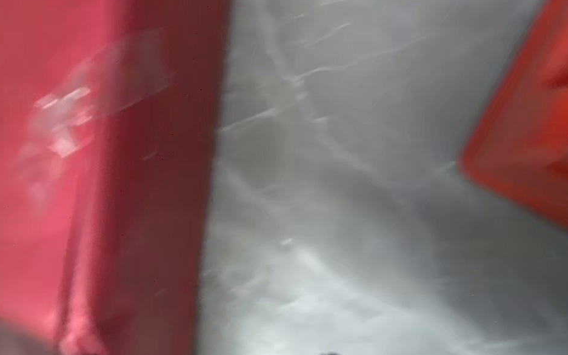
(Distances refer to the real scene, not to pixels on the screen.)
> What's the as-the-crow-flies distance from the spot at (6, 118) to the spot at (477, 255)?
about 16.4 centimeters
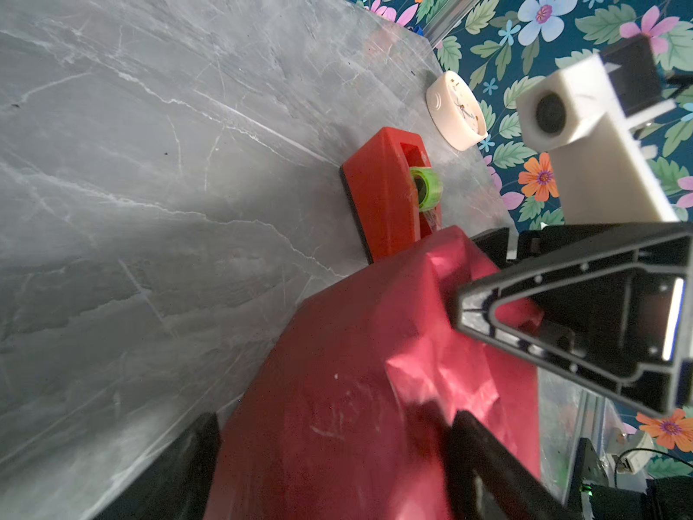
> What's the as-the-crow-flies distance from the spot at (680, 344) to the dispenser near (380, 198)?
about 20.0 centimeters
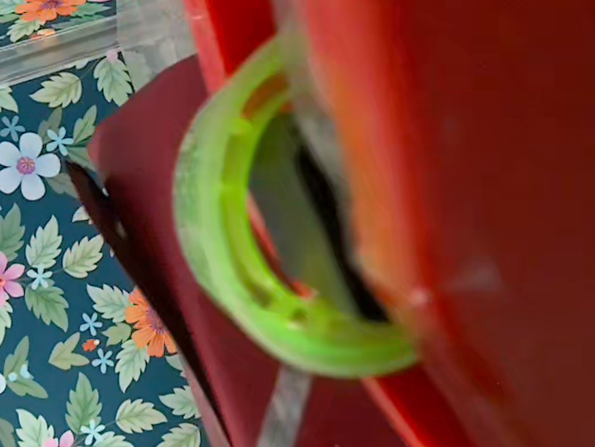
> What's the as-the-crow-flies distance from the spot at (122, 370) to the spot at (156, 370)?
about 4.8 centimeters
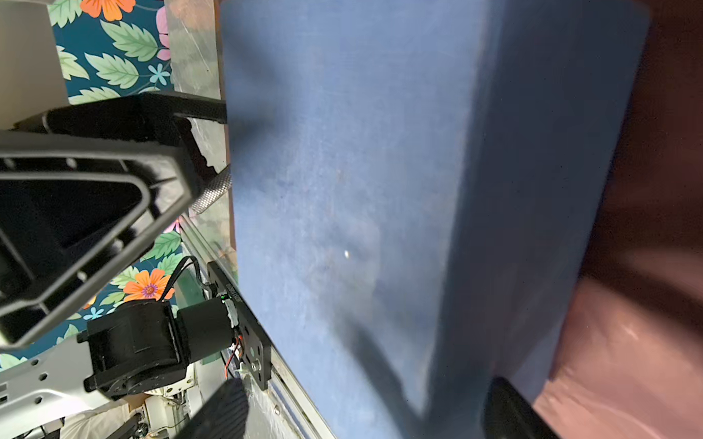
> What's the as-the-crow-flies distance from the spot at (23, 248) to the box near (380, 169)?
about 11.5 centimeters
